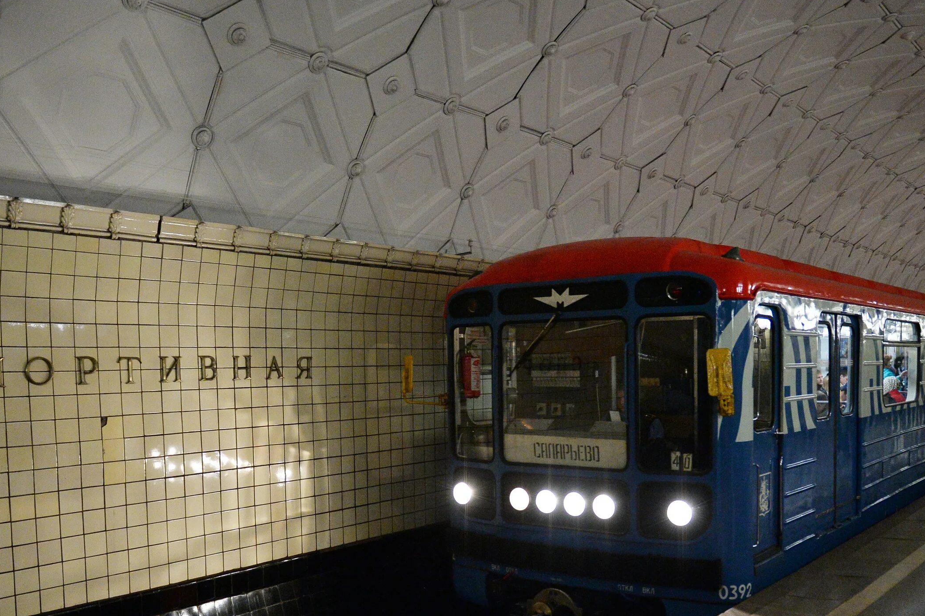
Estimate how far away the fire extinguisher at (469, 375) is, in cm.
576.2
